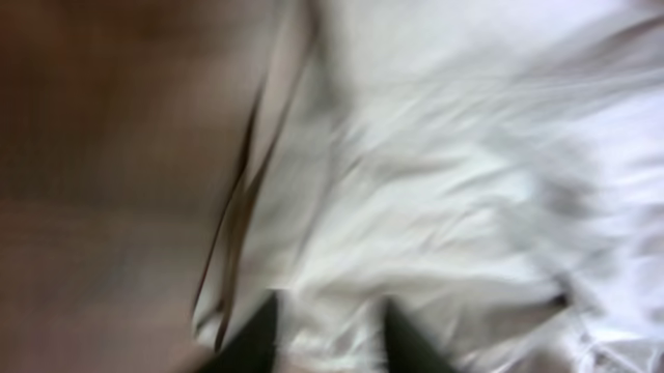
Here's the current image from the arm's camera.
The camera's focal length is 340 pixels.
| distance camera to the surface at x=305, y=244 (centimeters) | 19.0 |
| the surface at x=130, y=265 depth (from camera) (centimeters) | 16.9 |
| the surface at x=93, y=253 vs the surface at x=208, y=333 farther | surface at x=208, y=333 |
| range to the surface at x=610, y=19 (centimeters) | 19.4 |
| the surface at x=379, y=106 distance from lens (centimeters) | 17.5 |
